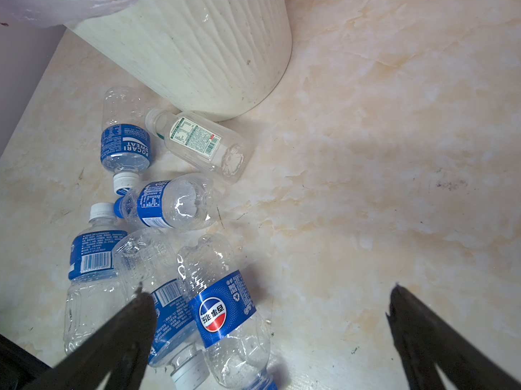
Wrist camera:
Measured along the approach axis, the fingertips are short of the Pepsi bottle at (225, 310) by 3.1 inches.
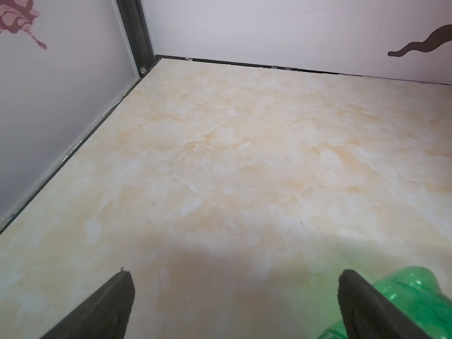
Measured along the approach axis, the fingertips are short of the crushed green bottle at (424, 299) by 0.5 inches.
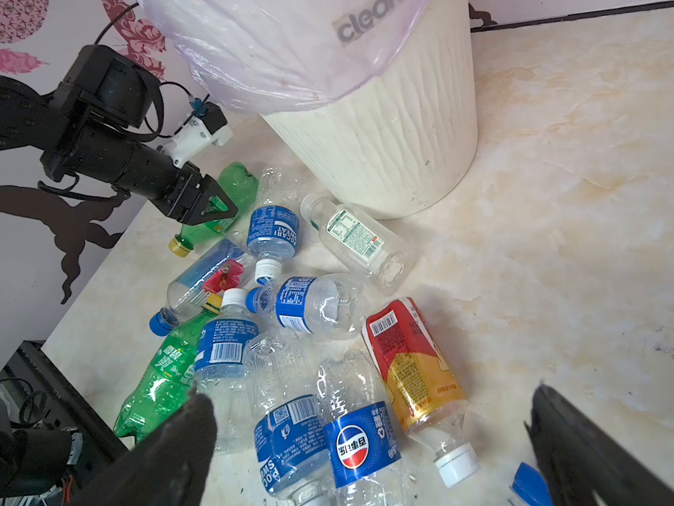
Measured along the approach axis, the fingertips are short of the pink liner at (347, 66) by 7.7 inches.
